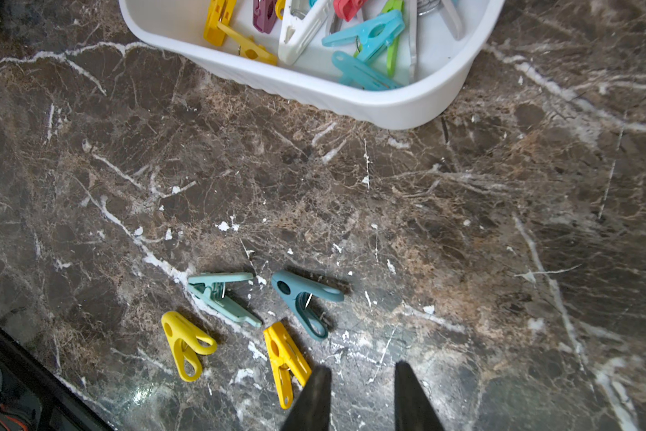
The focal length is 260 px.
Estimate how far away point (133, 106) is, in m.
0.263
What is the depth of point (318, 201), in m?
0.200
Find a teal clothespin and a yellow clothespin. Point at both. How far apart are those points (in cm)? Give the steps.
Teal clothespin: at (206, 286), depth ~ 21.1 cm
Yellow clothespin: at (287, 360), depth ~ 18.9 cm
Gap across the image ~ 8.4 cm
Depth gap = 21.1 - 18.9 = 2.2 cm
Total distance = sqrt(gap across the image**2 + depth gap**2) = sqrt(8.4**2 + 2.2**2) = 8.7 cm
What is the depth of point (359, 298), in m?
0.189
